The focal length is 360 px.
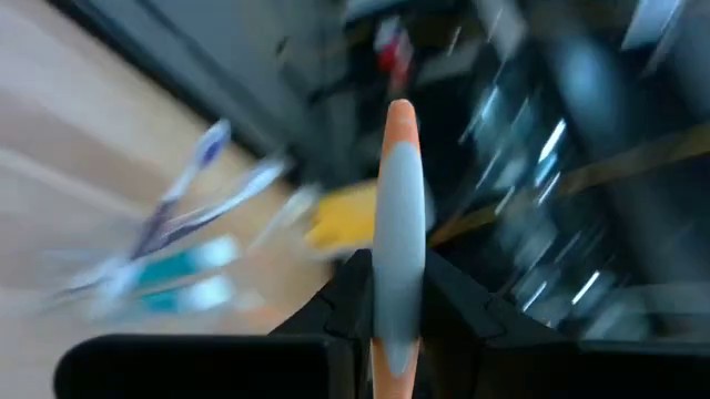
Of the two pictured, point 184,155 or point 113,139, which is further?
point 184,155

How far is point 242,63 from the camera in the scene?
2268mm

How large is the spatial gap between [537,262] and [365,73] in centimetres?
215.1

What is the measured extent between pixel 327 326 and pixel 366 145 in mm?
3909

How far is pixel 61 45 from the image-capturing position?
1.023 ft

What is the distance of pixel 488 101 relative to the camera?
356.2 cm

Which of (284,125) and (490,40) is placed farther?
(490,40)

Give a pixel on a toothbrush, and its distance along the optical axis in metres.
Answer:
(398, 223), 0.094 metres

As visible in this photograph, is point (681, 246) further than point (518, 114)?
No

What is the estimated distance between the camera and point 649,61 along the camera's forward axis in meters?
3.02

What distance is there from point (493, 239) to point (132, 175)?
10.761 ft

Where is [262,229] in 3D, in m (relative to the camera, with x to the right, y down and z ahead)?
(-0.144, 0.040, 0.539)

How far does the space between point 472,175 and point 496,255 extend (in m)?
0.80

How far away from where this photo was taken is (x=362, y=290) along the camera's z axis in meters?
0.08

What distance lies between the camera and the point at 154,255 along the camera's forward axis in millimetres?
348

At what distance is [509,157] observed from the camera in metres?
3.36

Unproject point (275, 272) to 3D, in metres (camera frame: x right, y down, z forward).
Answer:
(-0.126, 0.105, 0.545)

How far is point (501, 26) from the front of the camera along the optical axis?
3.63 metres
